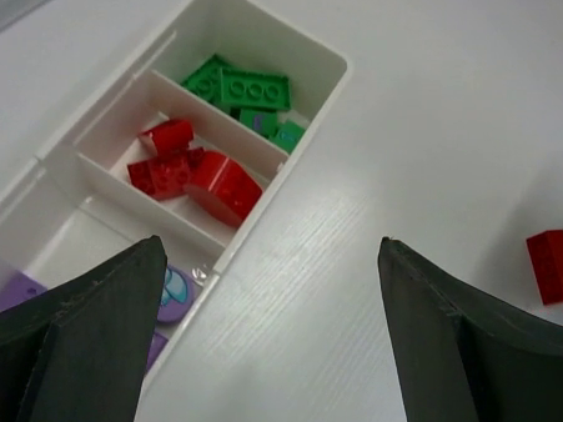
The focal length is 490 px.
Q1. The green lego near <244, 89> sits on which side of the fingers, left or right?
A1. left

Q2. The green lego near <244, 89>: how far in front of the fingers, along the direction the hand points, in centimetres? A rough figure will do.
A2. 25 centimetres

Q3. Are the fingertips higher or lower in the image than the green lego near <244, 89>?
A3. lower

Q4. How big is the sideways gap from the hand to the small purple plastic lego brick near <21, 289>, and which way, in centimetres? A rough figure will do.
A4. 19 centimetres to the left

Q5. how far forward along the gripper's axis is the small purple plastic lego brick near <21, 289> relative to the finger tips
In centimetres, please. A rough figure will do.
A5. 9 centimetres

